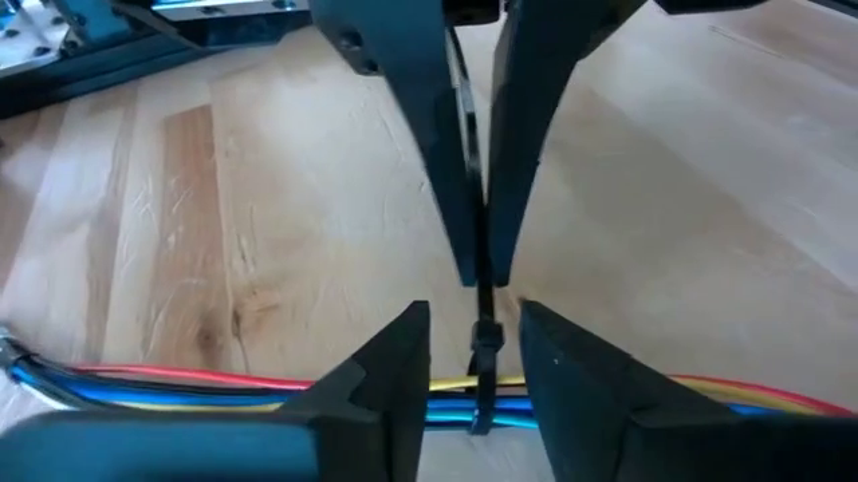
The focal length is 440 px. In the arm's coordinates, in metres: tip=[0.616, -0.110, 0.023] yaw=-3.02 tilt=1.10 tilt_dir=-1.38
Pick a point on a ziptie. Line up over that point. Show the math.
Ziptie: at (479, 351)
Where the gripper would land: (473, 328)
Gap right in the image ≈ 0.001 m
Gap up in the image ≈ -0.005 m
Image right, in the arm's axes = (cos(yaw), sin(yaw)) = (cos(-3.02), sin(-3.02)) = (-0.993, -0.121)
Image up, in the arm's axes = (-sin(yaw), cos(yaw)) = (0.121, -0.993)
Move = gap right × image right + gap up × image up = 0.001 × (-0.993, -0.121) + (-0.005) × (0.121, -0.993) = (-0.002, 0.005) m
Goal = tip + move = (0.616, -0.110) + (-0.002, 0.005) = (0.614, -0.105) m
Distance to move = √((-0.002)² + 0.005²) = 0.005 m
Lined up before moving (within 0.02 m)? 0.005 < 0.02, so yes
